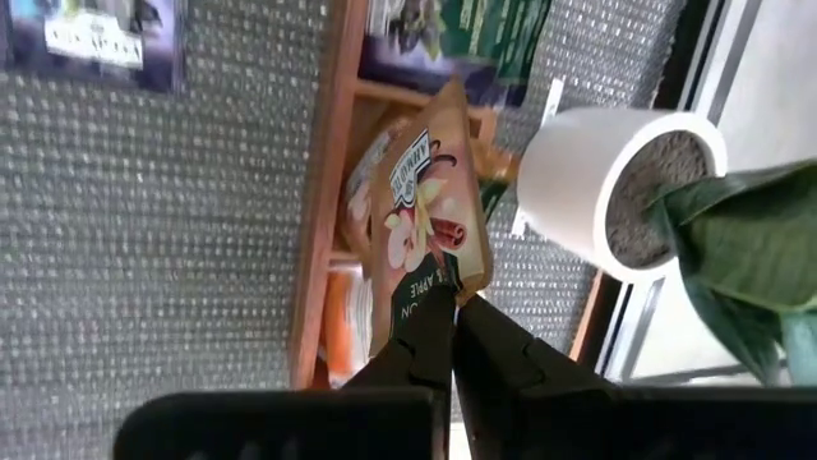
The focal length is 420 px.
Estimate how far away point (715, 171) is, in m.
0.23
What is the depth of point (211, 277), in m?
0.22
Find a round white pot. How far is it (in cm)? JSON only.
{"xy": [582, 147], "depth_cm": 22.5}
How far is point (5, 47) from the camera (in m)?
0.16
